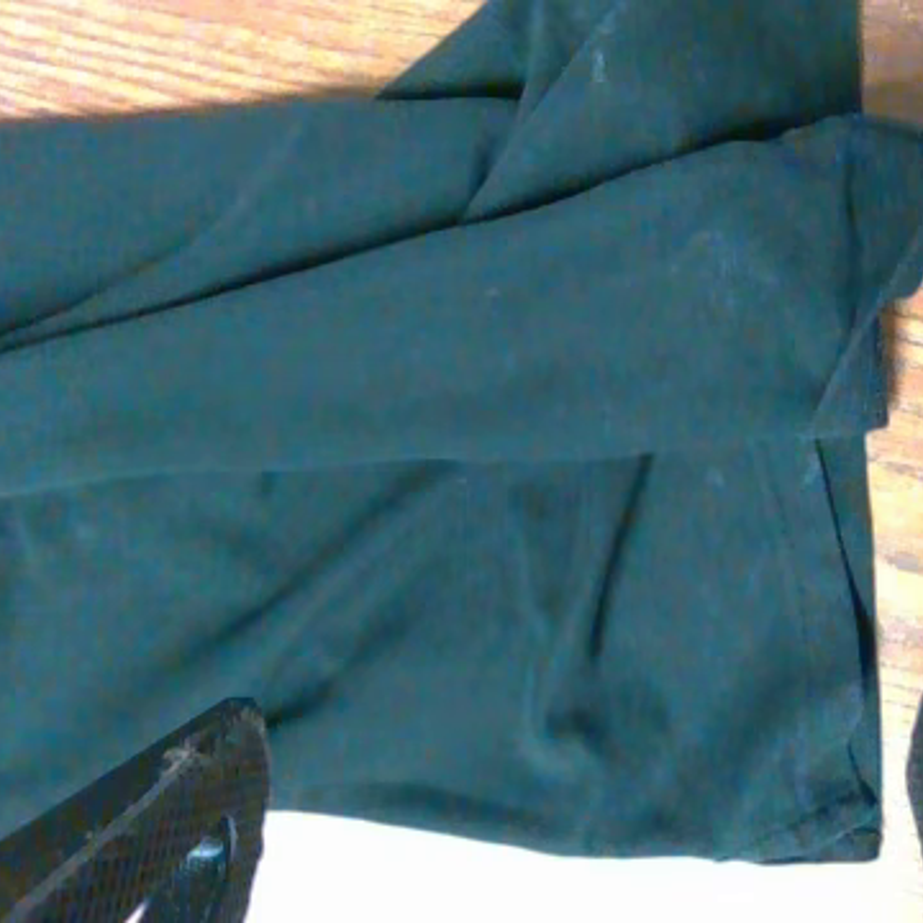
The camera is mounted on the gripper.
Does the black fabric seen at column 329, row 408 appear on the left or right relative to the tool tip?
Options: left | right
left
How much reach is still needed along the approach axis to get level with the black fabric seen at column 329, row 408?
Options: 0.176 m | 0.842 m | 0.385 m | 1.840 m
0.176 m
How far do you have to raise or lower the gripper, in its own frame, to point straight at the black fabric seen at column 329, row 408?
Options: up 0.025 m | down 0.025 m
down 0.025 m
